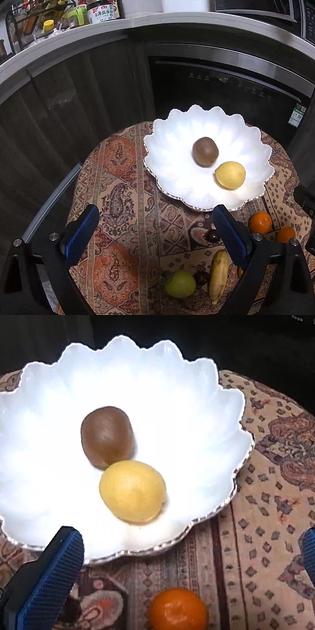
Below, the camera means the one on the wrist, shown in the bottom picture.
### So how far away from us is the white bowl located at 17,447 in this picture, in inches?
about 12.5 in

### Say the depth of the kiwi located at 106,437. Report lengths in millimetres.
about 313 mm

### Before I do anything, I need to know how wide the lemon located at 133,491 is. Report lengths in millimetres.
about 63 mm

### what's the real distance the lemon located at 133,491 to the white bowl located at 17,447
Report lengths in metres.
about 0.157 m

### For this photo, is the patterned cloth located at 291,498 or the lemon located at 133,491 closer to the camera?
the lemon

